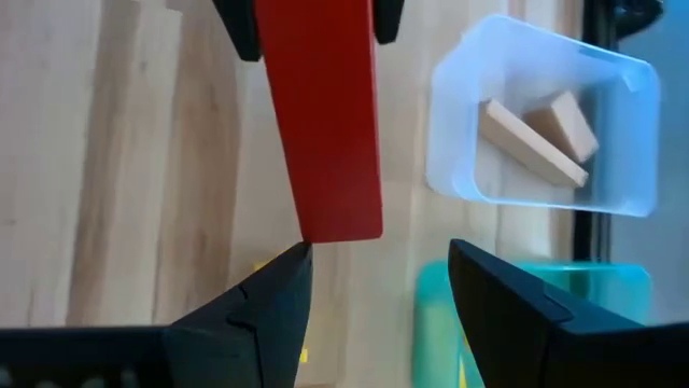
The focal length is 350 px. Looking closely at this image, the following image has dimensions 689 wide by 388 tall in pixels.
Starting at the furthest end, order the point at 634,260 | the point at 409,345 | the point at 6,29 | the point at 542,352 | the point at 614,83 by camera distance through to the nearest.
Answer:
the point at 634,260 → the point at 614,83 → the point at 409,345 → the point at 6,29 → the point at 542,352

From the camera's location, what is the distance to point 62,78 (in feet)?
0.663

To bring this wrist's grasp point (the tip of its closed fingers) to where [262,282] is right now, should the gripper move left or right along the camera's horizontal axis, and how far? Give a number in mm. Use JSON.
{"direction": "left", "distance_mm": 30}

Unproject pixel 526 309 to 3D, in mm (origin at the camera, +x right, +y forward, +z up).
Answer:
(33, 66, -22)

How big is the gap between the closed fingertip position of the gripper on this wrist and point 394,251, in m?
0.171

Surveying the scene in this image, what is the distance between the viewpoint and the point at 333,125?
0.092m

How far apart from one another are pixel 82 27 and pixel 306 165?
204 mm

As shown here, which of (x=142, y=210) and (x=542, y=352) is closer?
(x=542, y=352)

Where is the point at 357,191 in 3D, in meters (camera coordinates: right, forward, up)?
(0.002, 0.105, 0.001)

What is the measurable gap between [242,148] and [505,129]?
0.204 metres

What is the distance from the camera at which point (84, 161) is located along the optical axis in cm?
20.5

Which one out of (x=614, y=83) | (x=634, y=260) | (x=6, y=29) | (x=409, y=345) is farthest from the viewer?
(x=634, y=260)

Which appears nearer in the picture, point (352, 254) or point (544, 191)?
point (352, 254)

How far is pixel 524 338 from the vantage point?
2.65 inches

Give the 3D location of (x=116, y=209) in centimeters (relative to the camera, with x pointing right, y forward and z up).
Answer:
(-14.2, 21.0, -0.8)

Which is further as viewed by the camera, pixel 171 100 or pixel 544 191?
pixel 544 191

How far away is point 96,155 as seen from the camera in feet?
0.679

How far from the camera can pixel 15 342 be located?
0.036 meters

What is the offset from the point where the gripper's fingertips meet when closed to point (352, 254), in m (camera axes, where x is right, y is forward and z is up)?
(-0.010, 0.155, -0.026)

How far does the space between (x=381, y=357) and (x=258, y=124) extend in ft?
0.646

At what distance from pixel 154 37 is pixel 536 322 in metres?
0.254

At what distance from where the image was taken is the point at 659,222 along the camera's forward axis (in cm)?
34.2

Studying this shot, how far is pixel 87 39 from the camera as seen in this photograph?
20.7 centimetres

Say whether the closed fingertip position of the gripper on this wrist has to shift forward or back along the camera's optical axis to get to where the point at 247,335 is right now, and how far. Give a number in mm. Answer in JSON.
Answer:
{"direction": "back", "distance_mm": 53}

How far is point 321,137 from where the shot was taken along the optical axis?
0.308ft

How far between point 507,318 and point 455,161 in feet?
0.639

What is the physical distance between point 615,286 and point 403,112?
24.6cm
